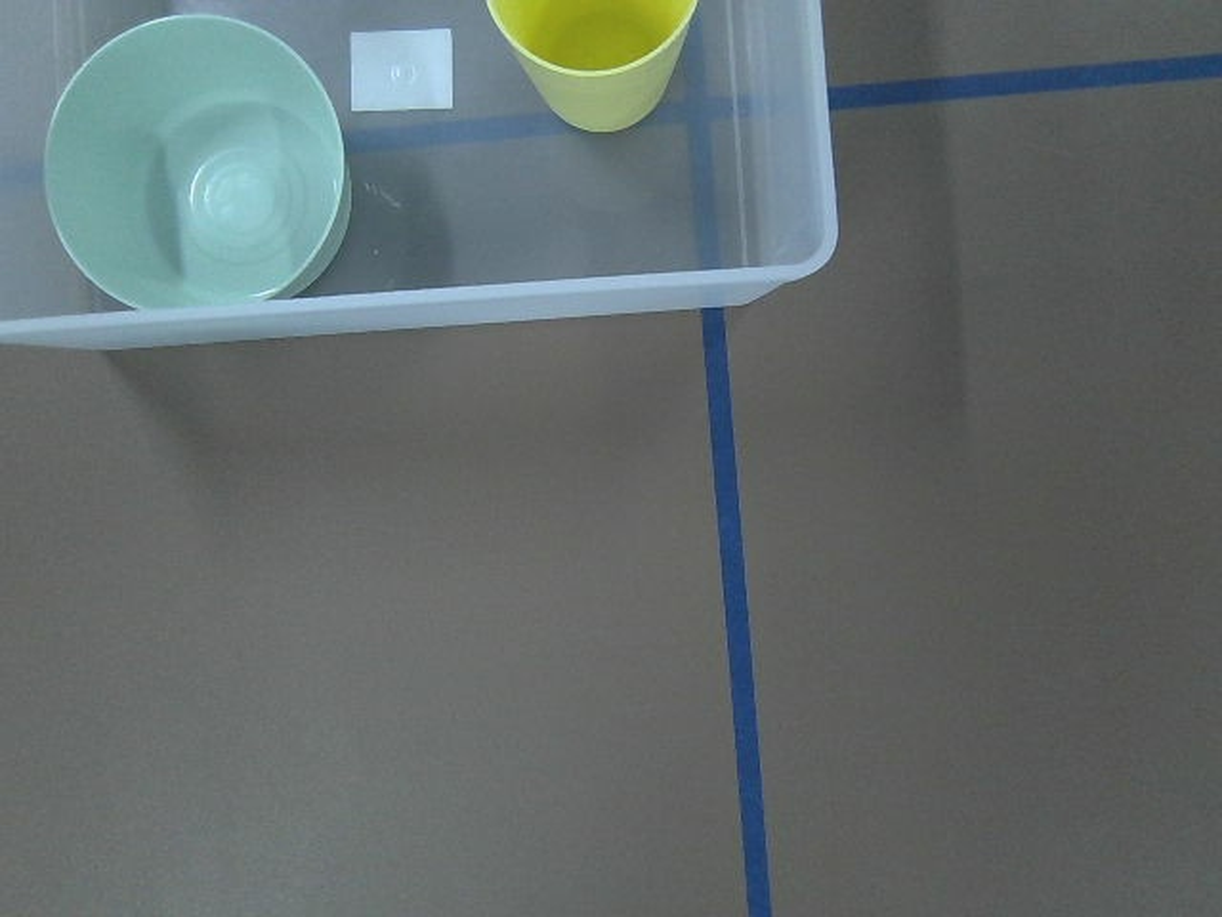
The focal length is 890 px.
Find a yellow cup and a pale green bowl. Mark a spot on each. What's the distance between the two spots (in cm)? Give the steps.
Yellow cup: pixel (590, 56), depth: about 38.4 cm
Pale green bowl: pixel (191, 165), depth: about 38.6 cm
Difference across the image: about 18.0 cm
Depth difference = 38.6 - 38.4 = 0.2 cm
Distance = sqrt(difference across the image^2 + depth difference^2) = sqrt(18.0^2 + 0.2^2) = 18.0 cm
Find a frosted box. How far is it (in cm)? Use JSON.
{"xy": [766, 285], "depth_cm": 30.4}
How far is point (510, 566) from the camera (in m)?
0.385
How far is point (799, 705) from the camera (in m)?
0.382
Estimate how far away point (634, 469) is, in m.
0.384
